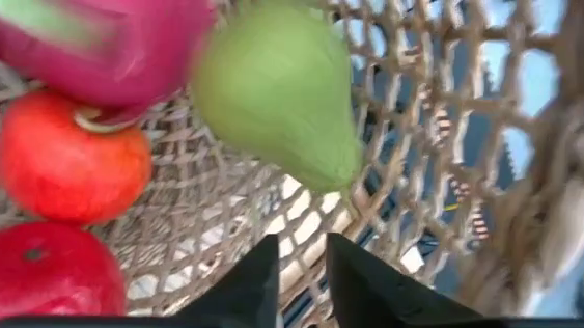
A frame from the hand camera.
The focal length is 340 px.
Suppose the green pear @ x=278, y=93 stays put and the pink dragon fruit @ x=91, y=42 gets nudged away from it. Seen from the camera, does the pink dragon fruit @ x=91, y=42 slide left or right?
left
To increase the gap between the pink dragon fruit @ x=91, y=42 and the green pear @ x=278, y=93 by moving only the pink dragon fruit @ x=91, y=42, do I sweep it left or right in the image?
left
